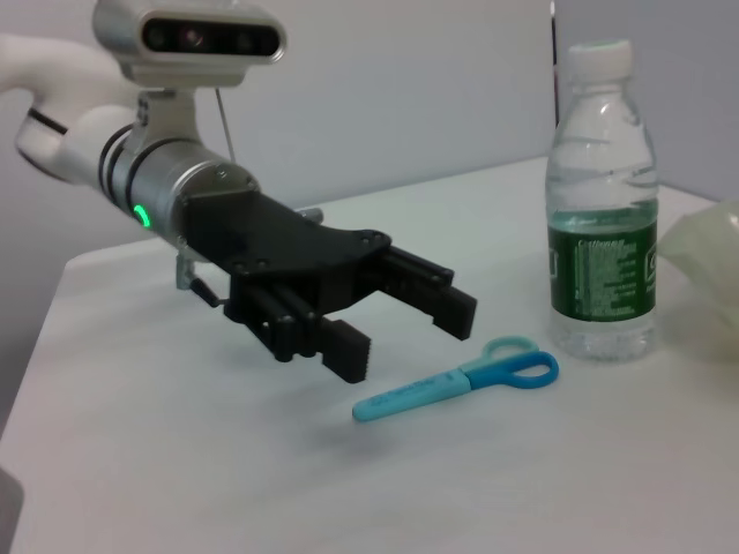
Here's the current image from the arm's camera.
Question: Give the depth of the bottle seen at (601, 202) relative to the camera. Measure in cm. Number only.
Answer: 37.0

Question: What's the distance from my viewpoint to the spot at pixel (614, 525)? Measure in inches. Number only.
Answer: 11.5

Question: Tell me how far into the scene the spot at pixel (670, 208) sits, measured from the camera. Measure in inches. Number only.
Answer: 25.3

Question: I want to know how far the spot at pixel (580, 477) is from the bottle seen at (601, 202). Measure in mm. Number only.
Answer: 142

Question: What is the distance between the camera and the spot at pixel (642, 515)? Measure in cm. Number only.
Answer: 29.6

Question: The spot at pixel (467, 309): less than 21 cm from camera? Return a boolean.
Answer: false

